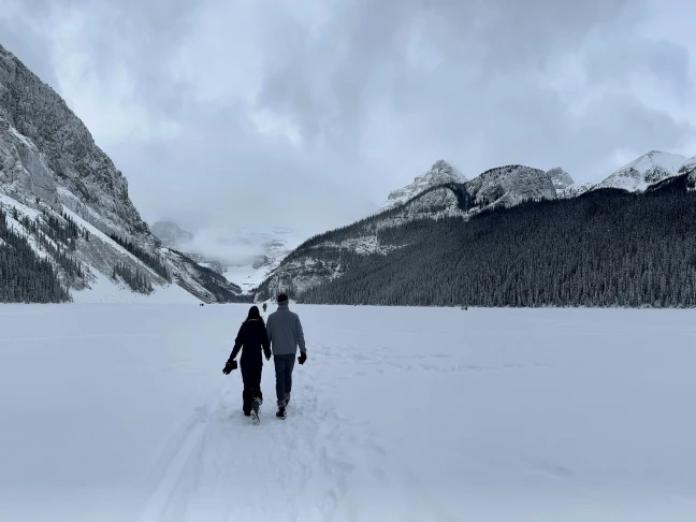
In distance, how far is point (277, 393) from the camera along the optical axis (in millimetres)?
8898

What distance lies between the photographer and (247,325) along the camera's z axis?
29.5ft

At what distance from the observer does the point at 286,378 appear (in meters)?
9.33

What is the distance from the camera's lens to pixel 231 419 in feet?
28.5

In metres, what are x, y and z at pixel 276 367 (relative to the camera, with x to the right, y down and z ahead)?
(-1.76, 2.59, 9.18)

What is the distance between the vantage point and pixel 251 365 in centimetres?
871

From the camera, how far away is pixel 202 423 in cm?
822

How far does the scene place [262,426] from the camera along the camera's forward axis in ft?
27.2

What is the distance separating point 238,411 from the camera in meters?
9.37

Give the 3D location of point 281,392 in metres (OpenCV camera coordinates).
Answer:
(-1.60, 3.12, 8.99)

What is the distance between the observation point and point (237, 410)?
9.46 m
